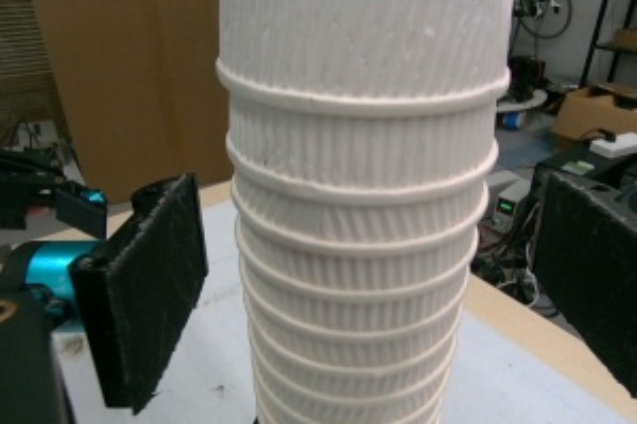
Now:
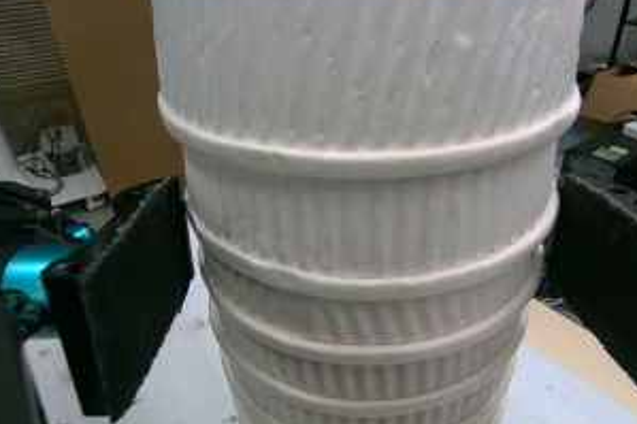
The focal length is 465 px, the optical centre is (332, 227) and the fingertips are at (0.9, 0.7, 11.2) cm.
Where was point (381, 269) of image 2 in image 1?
[373, 183]
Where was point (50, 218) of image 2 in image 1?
[66, 184]
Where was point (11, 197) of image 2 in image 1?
[30, 165]
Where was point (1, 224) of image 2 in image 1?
[22, 189]
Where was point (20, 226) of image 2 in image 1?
[39, 191]
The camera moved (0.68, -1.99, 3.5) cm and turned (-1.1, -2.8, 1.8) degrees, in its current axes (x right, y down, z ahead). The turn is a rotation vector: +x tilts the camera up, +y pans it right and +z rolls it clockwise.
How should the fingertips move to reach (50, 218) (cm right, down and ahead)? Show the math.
Same point in image 1: (66, 184)
Lens distortion: small
Corrected for the turn = (66, 184) rotated by (1.1, 2.8, -1.8) degrees = (94, 184)
Parallax in x = 94 - 50 = 44 px
Pixels from centre = 94 - 332 = -238 px
Depth = (focal length × move right - pixels from centre × move ahead) / parallax = (465 × 0.68 - (-238) × 3.5) / 44 = (316.2 - (-833)) / 44 = 1149.2 / 44 = 26.1 cm
Right of the camera ≈ -16.0 cm
Down from the camera ≈ -0.5 cm
From the fingertips = (right, down, depth) - fingertips = (-16.0, -0.5, 26.1) - (0.9, 0.7, 11.2) = (-16.9, -1.2, 14.9) cm
Is that point where the fingertips would close? no
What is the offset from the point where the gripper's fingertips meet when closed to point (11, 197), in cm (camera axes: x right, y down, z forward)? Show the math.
Same point in image 1: (30, 165)
Lens distortion: small
Corrected for the turn = (30, 165) rotated by (1.1, 2.8, -1.8) degrees = (59, 167)
Parallax in x = 59 - 11 = 48 px
Pixels from centre = 59 - 332 = -273 px
Depth = (focal length × move right - pixels from centre × move ahead) / parallax = (465 × 0.68 - (-273) × 3.5) / 48 = (316.2 - (-955.5)) / 48 = 1271.7 / 48 = 26.5 cm
Right of the camera ≈ -18.5 cm
Down from the camera ≈ -1.7 cm
From the fingertips = (right, down, depth) - fingertips = (-18.5, -1.7, 26.5) - (0.9, 0.7, 11.2) = (-19.4, -2.4, 15.3) cm
Is that point where the fingertips would close? no
